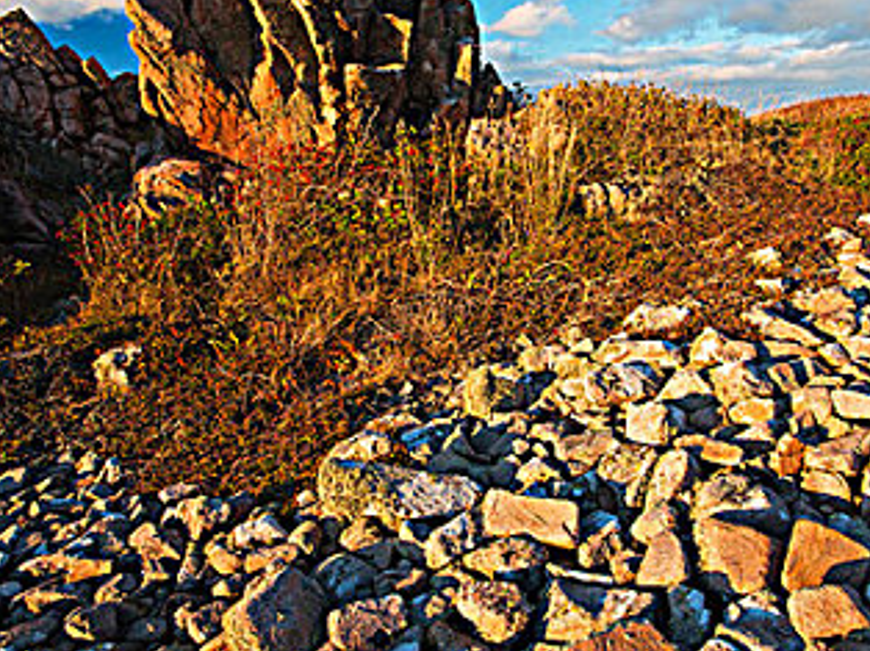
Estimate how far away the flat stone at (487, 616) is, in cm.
268.2
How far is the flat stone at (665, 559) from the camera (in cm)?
280.1
